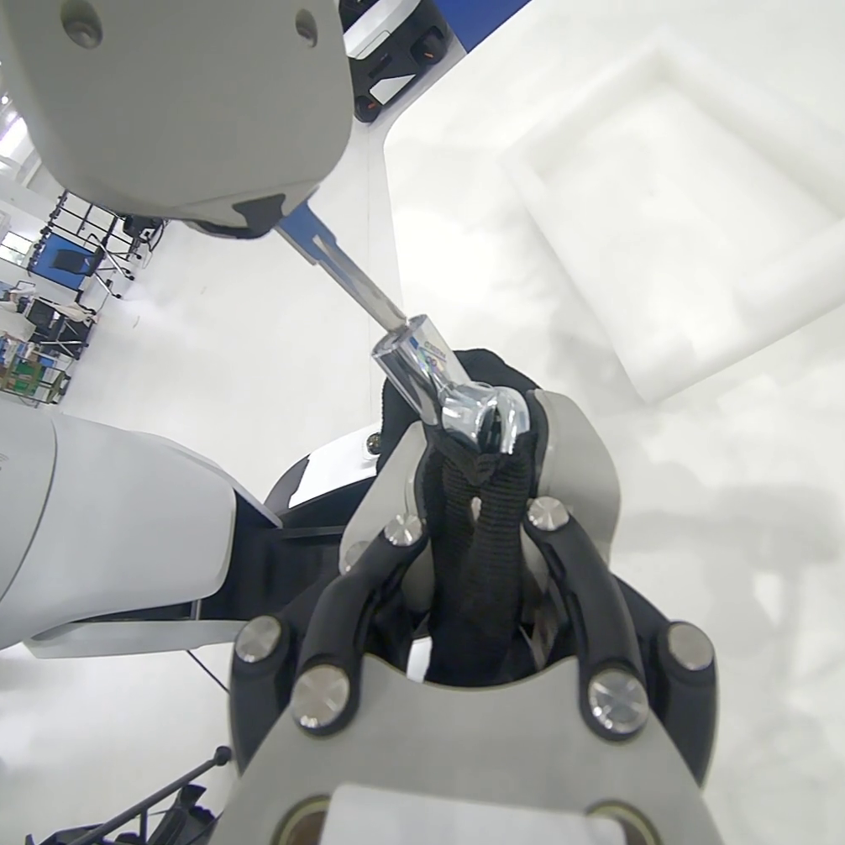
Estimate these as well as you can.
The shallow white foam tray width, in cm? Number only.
17

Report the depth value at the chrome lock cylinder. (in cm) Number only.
10

